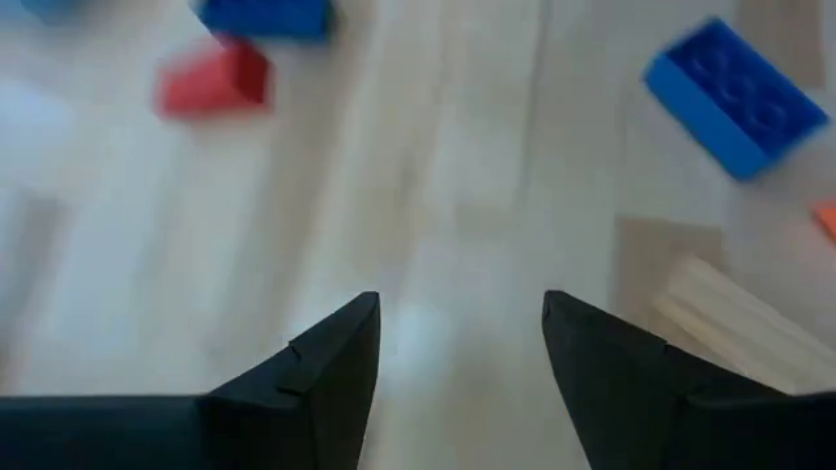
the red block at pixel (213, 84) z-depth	20.1 centimeters
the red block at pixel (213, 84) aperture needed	3.0 centimeters
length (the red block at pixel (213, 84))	5.9 centimeters
